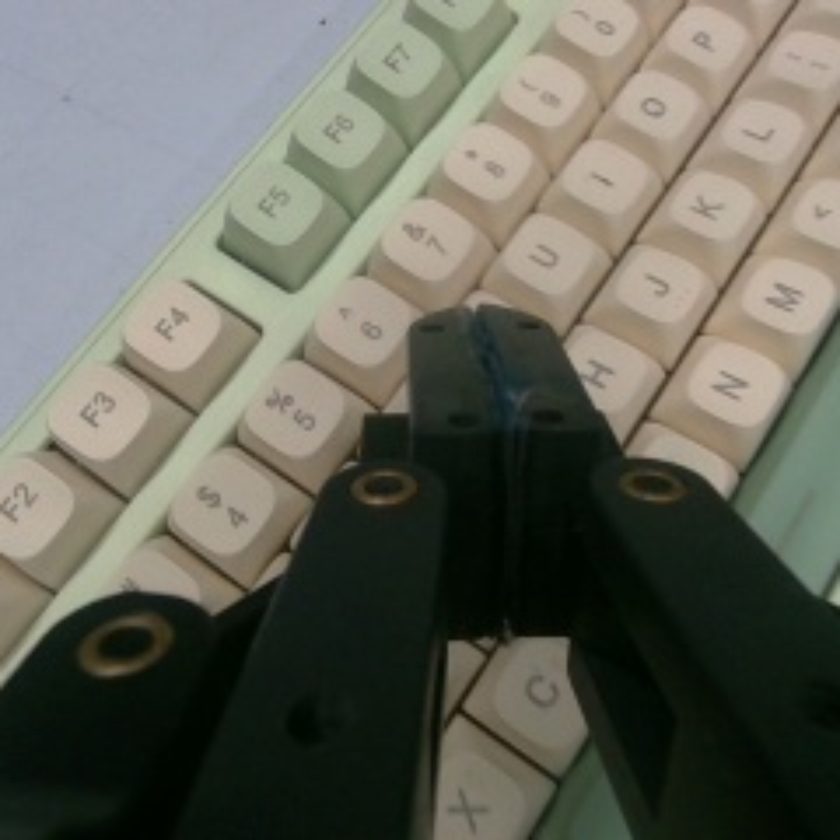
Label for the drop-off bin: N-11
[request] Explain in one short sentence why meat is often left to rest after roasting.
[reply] Resting helps the meat hold on to its juices when it is cut.
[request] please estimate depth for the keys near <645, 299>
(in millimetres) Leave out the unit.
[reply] 129
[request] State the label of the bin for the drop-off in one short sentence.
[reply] The drop-off bin is labelled N-11.
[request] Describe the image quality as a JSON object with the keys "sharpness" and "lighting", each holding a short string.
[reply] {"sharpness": "slightly soft", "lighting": "somewhat dim"}
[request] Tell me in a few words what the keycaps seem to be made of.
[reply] Matte plastic
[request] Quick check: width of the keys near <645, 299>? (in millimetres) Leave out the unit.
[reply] 16
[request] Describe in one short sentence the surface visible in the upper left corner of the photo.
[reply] It is a plain, pale bluish-grey surface with a few tiny dark specks.
